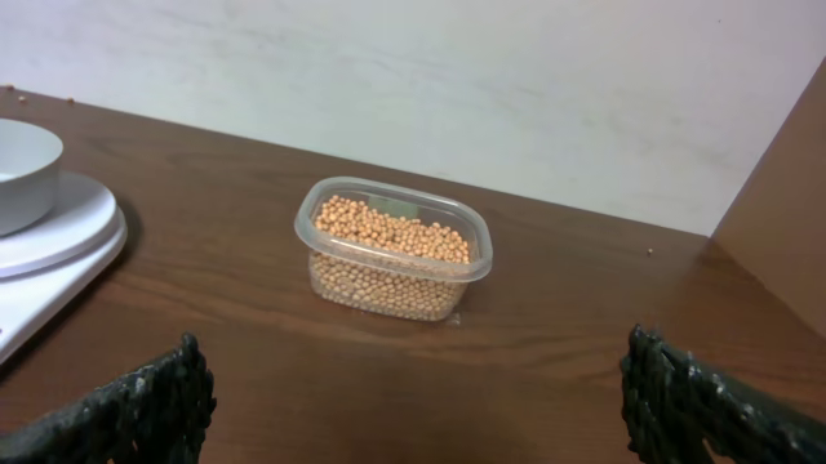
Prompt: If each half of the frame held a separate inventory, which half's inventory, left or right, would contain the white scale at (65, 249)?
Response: left

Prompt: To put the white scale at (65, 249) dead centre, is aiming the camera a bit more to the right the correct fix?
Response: no

